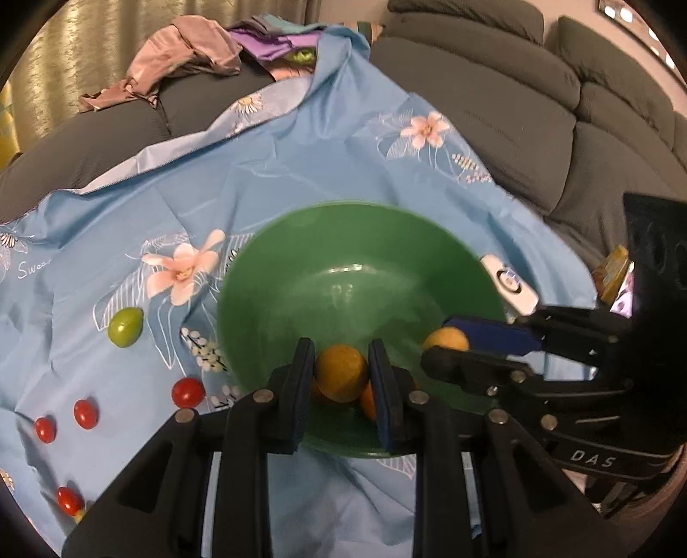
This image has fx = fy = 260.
> Depth of the green bowl at (344, 266) from the viewer? Use a full sentence.
The distance from the camera to the green bowl at (344, 266) is 26.6 cm.
> What distance is the yellow-orange fruit at (341, 374) from the camera at? Tell me briefly.
The depth of the yellow-orange fruit at (341, 374) is 11.5 cm.
> Which of the spot at pixel (395, 421) and the green fruit at (126, 326) is at the greater distance from the camera? Use a full sentence.
Comparing the green fruit at (126, 326) and the spot at pixel (395, 421), the more distant object is the green fruit at (126, 326).
> Estimate the true distance between the yellow-orange fruit at (341, 374) and the spot at pixel (462, 186). Use a full sentence.
The actual distance between the yellow-orange fruit at (341, 374) and the spot at pixel (462, 186) is close to 46.1 cm.
> Report the depth value at the spot at pixel (402, 211). Use a full sentence.
The spot at pixel (402, 211) has a depth from the camera of 23.4 cm.
> What's the z-distance of the spot at pixel (298, 324) from the camera? Use a full sentence.
The distance from the camera to the spot at pixel (298, 324) is 22.8 cm.
